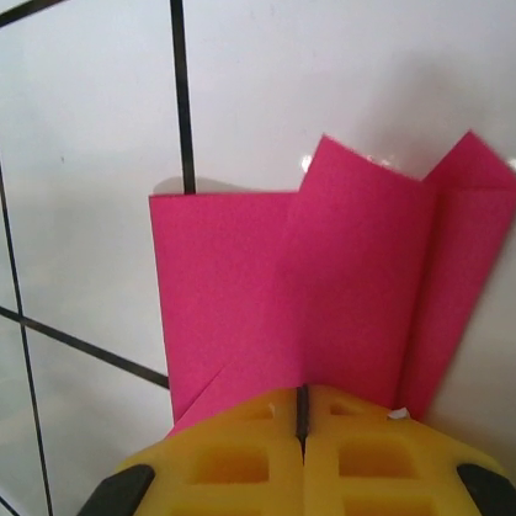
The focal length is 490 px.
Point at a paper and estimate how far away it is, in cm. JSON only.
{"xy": [344, 283], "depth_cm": 8.0}
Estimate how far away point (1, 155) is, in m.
0.164
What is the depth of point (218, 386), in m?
0.107
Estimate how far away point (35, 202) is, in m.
0.154
